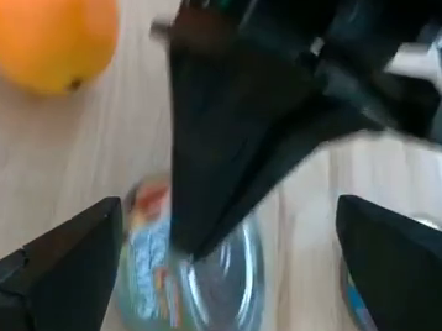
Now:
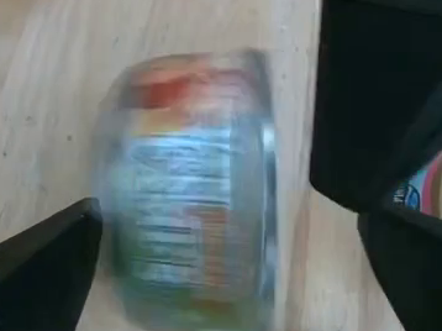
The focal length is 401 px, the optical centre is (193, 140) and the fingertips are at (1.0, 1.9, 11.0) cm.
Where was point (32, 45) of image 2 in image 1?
[74, 171]
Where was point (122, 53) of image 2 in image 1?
[137, 168]
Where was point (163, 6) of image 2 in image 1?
[163, 132]
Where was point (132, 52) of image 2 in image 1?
[144, 167]
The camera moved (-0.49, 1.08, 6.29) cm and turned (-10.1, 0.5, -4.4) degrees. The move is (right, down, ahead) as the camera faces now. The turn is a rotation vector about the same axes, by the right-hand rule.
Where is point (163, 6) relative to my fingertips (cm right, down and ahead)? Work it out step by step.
Match in image 1: (163, 132)
Lens distortion: small
With the camera's turn undone = (163, 132) rotated by (10.1, -0.5, 4.4) degrees = (162, 58)
Disparity in y = 58 - 6 = 52 px
Pixels from centre = 58 - 140 = -82 px
Depth = (focal length * move down - pixels from centre * move ahead) / disparity = (401 * 1.08 - (-82) * 6.29) / 52 = (433.08 - (-515.78)) / 52 = 948.86 / 52 = 18.2 cm
Right of the camera = (x - centre x) * depth / focal length = (163 - 193) * 18.2 / 401 = -1.4 cm
Down from the camera = (y - centre y) * depth / focal length = (6 - 140) * 18.2 / 401 = -6.1 cm
Offset = (right, down, depth) - fingertips = (-1.4, -6.1, 18.2) - (1.0, 1.9, 11.0) = (-2.4, -8.0, 7.2) cm
Between the fingers? no
